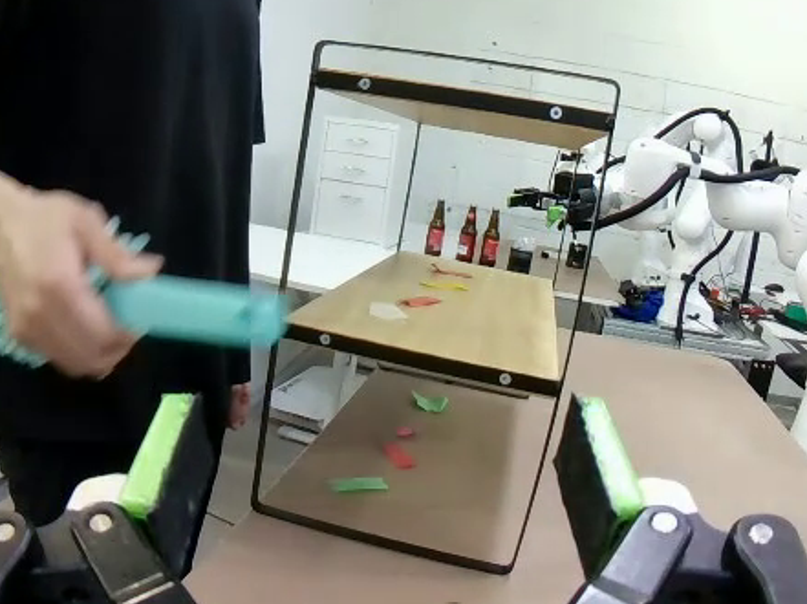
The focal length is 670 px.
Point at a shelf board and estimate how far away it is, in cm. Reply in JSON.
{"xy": [560, 125], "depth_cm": 41.5}
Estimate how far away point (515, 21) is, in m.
3.90
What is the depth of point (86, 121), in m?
0.55
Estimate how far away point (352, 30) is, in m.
3.80
